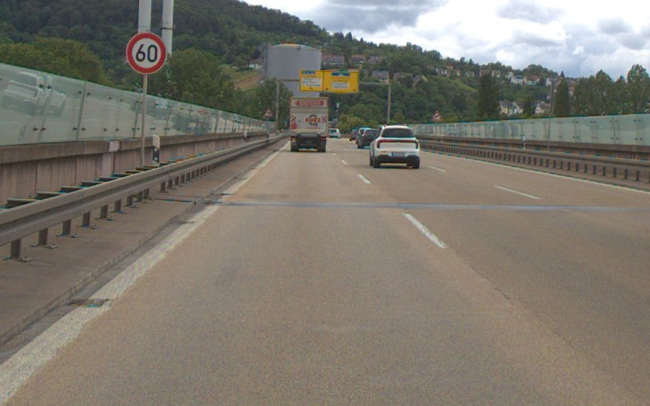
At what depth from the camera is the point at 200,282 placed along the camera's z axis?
1171 centimetres

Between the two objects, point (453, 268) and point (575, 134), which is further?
point (575, 134)

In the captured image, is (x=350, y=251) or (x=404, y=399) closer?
(x=404, y=399)

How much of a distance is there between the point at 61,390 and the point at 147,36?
49.6 feet

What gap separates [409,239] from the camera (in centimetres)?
1637

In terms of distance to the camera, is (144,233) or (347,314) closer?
(347,314)

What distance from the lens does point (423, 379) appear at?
735 centimetres

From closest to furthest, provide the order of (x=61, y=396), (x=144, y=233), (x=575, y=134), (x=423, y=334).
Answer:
(x=61, y=396) → (x=423, y=334) → (x=144, y=233) → (x=575, y=134)

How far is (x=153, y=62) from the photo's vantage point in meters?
21.4

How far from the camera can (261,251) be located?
47.7ft

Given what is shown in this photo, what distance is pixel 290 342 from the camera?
8479mm

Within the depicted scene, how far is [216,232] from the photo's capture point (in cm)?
1707

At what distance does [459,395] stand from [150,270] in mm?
6303

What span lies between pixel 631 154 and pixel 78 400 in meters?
35.5

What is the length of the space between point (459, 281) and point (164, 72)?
12.9 metres

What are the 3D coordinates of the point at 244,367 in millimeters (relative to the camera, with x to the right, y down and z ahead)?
(-527, 1014, 7590)

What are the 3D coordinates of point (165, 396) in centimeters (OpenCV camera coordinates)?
(-92, 106, 675)

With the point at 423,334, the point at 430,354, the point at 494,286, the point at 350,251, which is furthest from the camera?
the point at 350,251

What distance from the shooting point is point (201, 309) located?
9.92m

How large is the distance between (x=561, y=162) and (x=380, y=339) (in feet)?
127

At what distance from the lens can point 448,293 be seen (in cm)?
1119

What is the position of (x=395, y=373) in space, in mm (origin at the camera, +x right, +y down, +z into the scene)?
(455, 1038, 7488)

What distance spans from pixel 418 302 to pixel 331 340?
7.01 ft
